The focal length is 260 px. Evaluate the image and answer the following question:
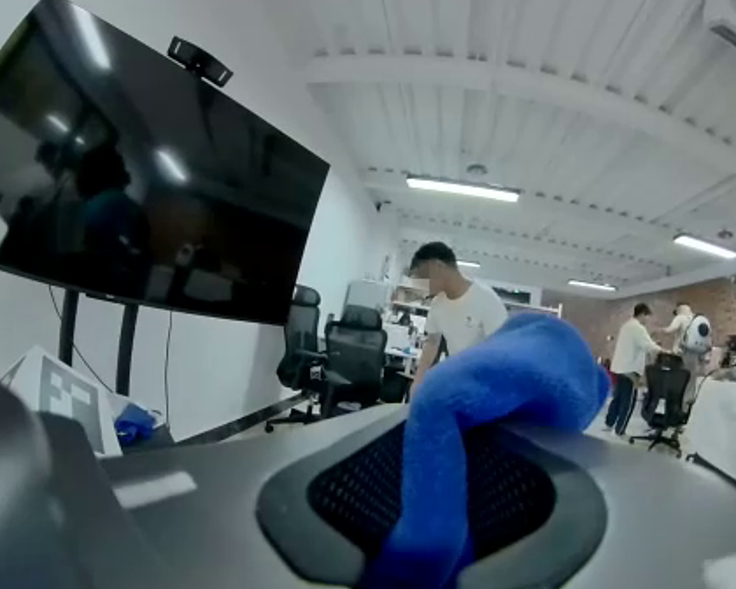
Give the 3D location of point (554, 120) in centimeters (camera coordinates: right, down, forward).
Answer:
(147.8, -148.3, 156.4)

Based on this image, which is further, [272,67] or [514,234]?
[514,234]

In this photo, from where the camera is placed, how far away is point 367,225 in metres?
3.893

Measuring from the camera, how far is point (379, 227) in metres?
4.311

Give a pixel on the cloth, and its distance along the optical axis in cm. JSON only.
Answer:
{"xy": [440, 451], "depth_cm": 7.6}

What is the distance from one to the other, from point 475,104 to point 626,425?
3.960m

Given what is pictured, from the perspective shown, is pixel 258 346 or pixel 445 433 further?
pixel 258 346

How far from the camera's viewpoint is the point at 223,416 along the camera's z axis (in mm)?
1782

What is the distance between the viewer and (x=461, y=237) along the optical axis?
414.8 centimetres

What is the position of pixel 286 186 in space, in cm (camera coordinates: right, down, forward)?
(-33.1, -41.2, 100.8)

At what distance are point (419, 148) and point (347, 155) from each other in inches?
33.14

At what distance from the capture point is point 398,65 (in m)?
1.542

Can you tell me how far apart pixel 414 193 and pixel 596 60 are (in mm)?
2847

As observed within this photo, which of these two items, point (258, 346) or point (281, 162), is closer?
point (281, 162)

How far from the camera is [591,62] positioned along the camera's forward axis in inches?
36.69

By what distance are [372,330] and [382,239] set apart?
8.559 ft

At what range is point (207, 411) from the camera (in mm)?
1643

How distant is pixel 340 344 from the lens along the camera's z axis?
77.44 inches
